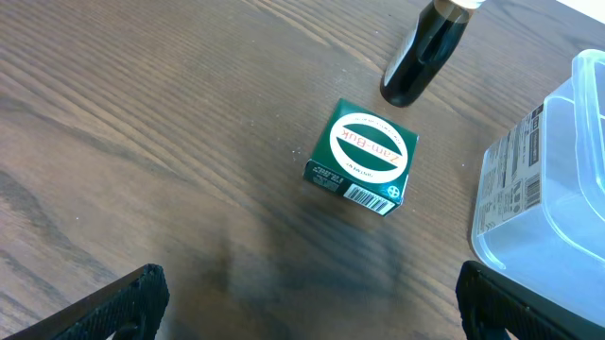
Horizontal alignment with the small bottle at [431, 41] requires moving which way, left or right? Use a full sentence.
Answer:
The small bottle at [431, 41] is positioned to the gripper's right.
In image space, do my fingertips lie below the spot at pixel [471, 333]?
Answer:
No.
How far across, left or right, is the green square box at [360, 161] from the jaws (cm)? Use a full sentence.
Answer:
In the left-right direction, the green square box at [360, 161] is displaced from the claw by 3.7 cm to the right.
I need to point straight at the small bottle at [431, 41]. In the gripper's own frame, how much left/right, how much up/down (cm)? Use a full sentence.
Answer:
Move the gripper 8.9 cm to the right and 6.0 cm up.
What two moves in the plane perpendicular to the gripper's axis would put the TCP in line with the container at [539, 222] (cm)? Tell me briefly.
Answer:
Go 12.2 cm to the right and 2.1 cm down.
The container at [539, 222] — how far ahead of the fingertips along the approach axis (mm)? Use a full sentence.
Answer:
For the fingertips to be even with the container at [539, 222], the arm must advance 59 mm.
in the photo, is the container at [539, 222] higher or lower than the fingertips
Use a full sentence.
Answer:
The container at [539, 222] is higher in the photo.
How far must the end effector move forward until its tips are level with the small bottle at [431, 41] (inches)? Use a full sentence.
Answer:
In the pointing direction, the distance still to close between the jaws and the small bottle at [431, 41] is 6.4 in.
